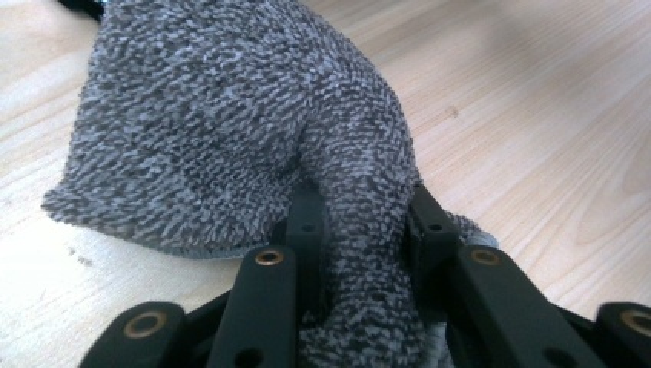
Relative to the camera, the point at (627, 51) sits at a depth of 7 inches.
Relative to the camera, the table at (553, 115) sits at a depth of 6 inches.
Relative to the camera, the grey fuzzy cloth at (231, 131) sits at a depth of 3 inches.
